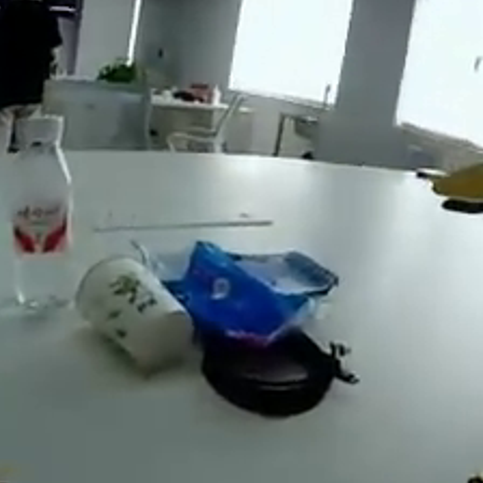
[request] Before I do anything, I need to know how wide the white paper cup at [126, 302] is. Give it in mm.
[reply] 58 mm.
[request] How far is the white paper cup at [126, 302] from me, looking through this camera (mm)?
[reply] 335 mm.
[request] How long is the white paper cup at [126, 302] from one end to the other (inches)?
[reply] 4.0 in.
